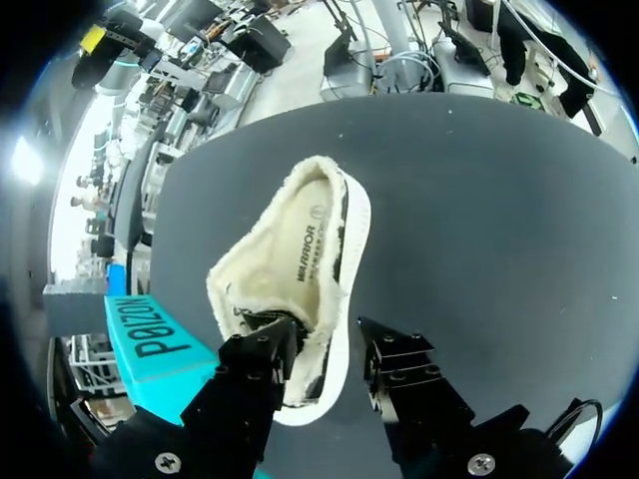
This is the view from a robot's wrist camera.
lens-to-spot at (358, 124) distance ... 8.1in
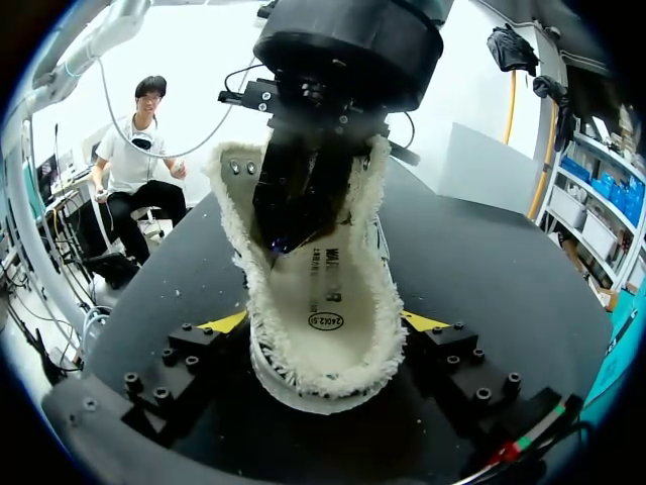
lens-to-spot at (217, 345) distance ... 2.7in
